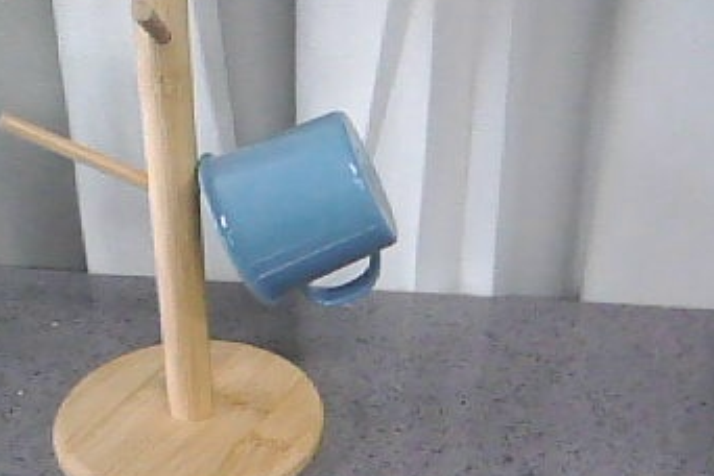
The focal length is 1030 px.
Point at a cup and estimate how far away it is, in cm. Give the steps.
Location: (299, 207)
Edge pixels: (227, 247), (383, 188)
Size in the image = sqrt((383 - 227)^2 + (247 - 188)^2) = 167 px
True size: about 7.4 cm
Distance = focal length * true size / size in the image = 1030 * 7.4 / 167 = 45.6 cm
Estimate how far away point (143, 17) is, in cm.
38.9
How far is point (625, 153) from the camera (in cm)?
61.7
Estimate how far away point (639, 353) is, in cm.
62.6
